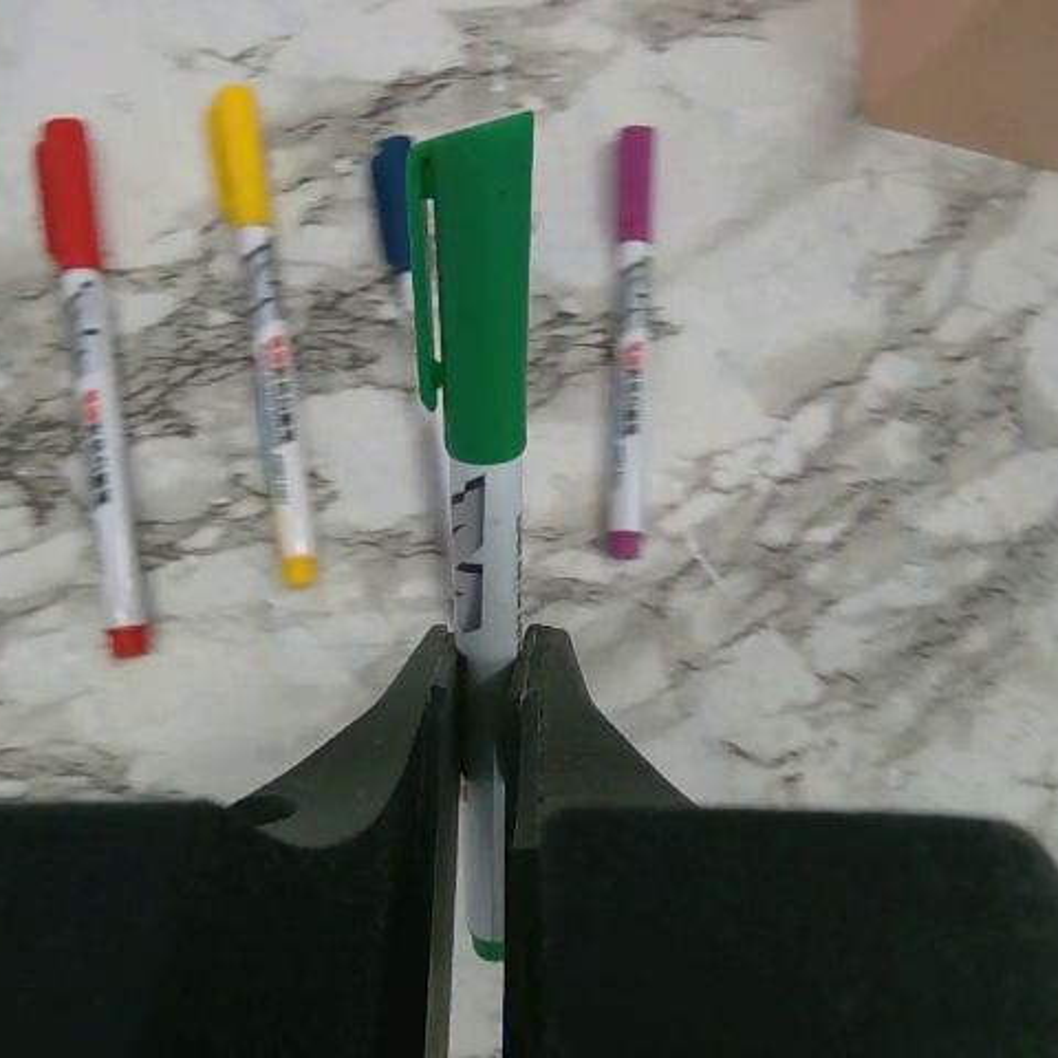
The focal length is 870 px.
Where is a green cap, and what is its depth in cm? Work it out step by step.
Position in the image: (472, 175)
Edges: (470, 128), (470, 461)
Size in pixels = 461 - 128 = 333 px
Physical size ≈ 3.9 cm
Depth = focal length × physical size / size in pixels = 870 × 3.9 / 333 = 10.2 cm
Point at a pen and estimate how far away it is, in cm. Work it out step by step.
Position in the image: (232, 120)
Edges: (227, 86), (304, 585)
Size in pixels = √((304 - 227)² + (585 - 86)²) = 505 px
Physical size ≈ 14.0 cm
Depth = focal length × physical size / size in pixels = 870 × 14.0 / 505 = 24.1 cm
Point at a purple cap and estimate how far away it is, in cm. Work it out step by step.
Position in the image: (640, 137)
Edges: (635, 126), (635, 241)
Size in pixels = 241 - 126 = 115 px
Physical size ≈ 3.8 cm
Depth = focal length × physical size / size in pixels = 870 × 3.8 / 115 = 28.7 cm
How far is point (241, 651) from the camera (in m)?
0.229
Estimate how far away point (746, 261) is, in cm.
29.1
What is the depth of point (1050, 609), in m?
0.307
